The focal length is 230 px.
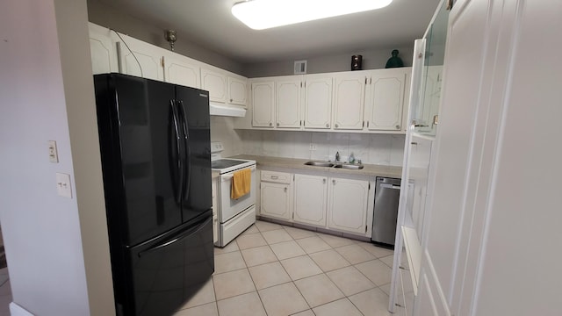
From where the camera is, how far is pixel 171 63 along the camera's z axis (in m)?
2.20

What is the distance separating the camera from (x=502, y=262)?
385mm

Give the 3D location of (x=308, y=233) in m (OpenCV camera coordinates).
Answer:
(0.38, 1.02, 3.10)

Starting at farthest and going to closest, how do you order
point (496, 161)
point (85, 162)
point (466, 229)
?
1. point (85, 162)
2. point (466, 229)
3. point (496, 161)

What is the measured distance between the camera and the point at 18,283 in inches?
62.2

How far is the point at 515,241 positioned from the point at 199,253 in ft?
6.68

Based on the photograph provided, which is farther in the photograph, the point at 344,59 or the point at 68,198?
the point at 344,59

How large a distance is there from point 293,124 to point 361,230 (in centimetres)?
167

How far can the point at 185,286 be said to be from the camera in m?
1.81

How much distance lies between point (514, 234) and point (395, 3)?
211cm

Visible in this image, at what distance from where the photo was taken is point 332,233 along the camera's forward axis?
10.1 feet

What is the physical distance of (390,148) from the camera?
3078mm

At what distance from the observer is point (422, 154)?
47.4 inches

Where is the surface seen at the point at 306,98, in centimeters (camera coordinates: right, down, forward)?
(35, -82, 314)

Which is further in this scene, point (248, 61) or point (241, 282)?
point (248, 61)

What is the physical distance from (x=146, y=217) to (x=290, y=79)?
2475mm

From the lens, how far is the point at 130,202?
4.52 feet

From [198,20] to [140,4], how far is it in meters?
0.47

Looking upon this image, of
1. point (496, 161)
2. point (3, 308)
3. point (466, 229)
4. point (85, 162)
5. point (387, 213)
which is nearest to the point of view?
point (496, 161)

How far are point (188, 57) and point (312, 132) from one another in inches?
75.0

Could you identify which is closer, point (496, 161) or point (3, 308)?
point (496, 161)

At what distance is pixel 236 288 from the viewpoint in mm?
2023

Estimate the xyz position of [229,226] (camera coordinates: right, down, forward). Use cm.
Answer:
(-61, 82, 272)
